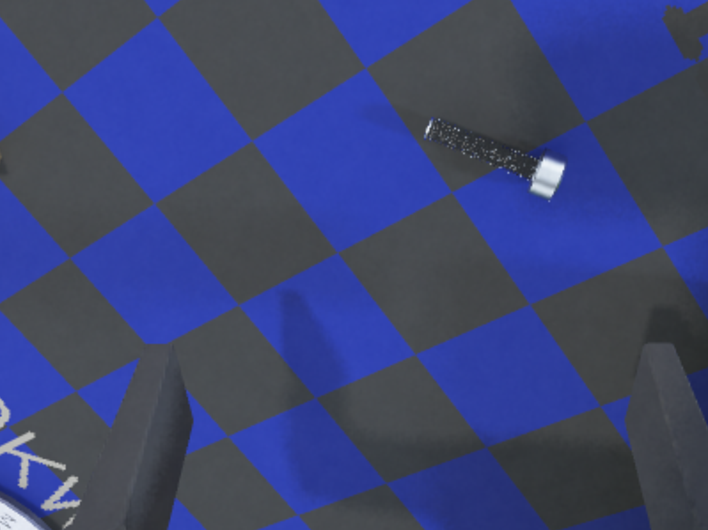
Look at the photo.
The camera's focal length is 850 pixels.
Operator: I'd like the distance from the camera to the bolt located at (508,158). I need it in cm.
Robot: 13.0 cm.
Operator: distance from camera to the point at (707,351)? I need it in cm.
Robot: 14.4 cm.
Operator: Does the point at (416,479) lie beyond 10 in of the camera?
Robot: Nope.
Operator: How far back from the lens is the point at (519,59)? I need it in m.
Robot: 0.126 m.
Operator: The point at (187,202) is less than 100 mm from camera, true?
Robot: Nope.
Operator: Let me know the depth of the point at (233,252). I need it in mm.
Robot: 160 mm.
